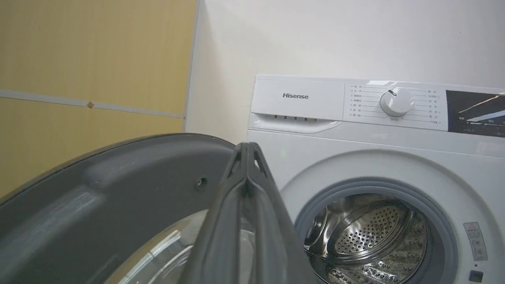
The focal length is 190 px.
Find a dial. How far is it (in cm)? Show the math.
Position in the image: (396, 101)
Edges: (384, 112), (409, 91)
Apparent span = √((409 - 384)² + (112 - 91)²) = 33 px
Real span ≈ 6.3 cm
Depth = focal length × real span / apparent span = 190 × 6.3 / 33 = 36.3 cm
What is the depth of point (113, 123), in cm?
69.9
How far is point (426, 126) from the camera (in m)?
0.37
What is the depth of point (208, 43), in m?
1.05
